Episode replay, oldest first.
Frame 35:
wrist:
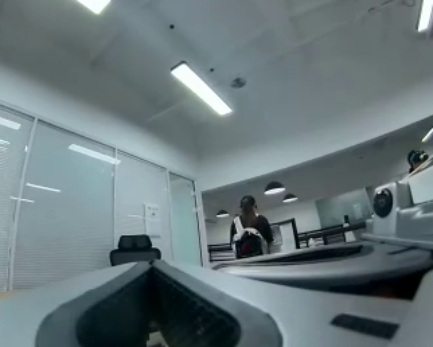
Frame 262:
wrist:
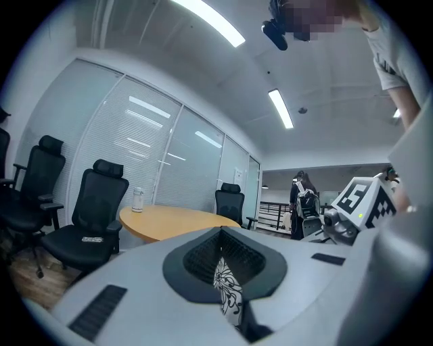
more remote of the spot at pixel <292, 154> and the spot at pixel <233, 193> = spot at pixel <292, 154>
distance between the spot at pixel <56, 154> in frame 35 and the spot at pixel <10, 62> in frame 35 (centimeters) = 121
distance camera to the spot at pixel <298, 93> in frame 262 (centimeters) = 177
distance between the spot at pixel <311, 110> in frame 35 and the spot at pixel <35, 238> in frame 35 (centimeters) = 414
